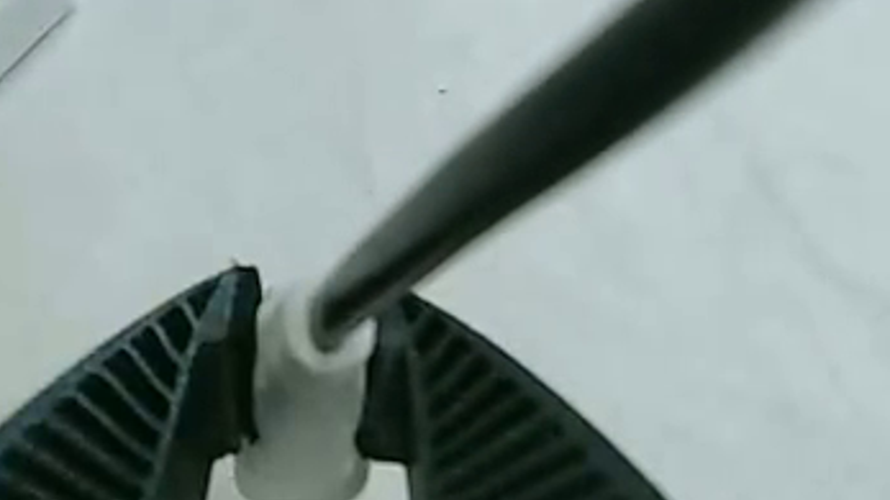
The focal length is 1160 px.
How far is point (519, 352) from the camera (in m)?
0.232
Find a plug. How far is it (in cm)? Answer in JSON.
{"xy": [298, 439], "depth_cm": 12.6}
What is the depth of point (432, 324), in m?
0.124
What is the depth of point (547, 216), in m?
0.240
